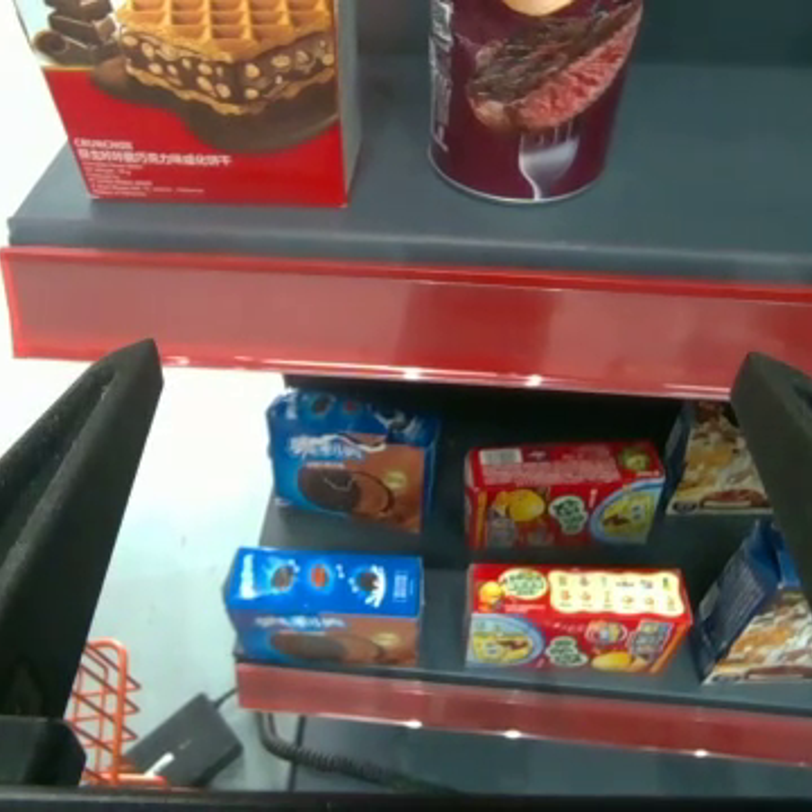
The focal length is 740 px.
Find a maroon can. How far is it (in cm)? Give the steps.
Position in the image: (531, 55)
Edge pixels: (434, 101), (616, 101)
Size in the image = 616 - 434 = 182 px
Real size ~ 5.8 cm
Depth = focal length * real size / size in the image = 740 * 5.8 / 182 = 23.6 cm
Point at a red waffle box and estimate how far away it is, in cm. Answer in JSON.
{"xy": [204, 86], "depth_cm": 22.5}
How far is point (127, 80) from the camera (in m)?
0.23
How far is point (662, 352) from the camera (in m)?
0.24
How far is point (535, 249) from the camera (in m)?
0.24
